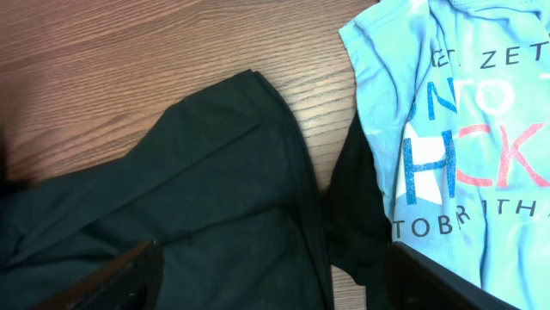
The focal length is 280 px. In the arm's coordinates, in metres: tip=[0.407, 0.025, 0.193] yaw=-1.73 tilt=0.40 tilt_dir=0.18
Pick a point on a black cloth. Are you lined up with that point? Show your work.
Black cloth: at (209, 190)
Spot straight below the gripper: (299, 178)
Offset right in the picture ≈ -0.099 m
Offset up in the picture ≈ -0.016 m
Picture right, in the arm's axes = (cos(yaw), sin(yaw)) = (cos(-1.73), sin(-1.73)) = (-0.159, -0.987)
Picture up, in the arm's axes = (-sin(yaw), cos(yaw)) = (0.987, -0.159)
Move = offset right × picture right + offset up × picture up = -0.099 × (-0.159, -0.987) + (-0.016) × (0.987, -0.159) = (0.000, 0.100) m
Target = tip + move = (0.407, 0.025) + (0.000, 0.100) = (0.407, 0.125) m
Length of the move = √(0.000² + 0.100²) = 0.100 m
Lined up (within 0.02 m)? 0.100 ≥ 0.02, so no
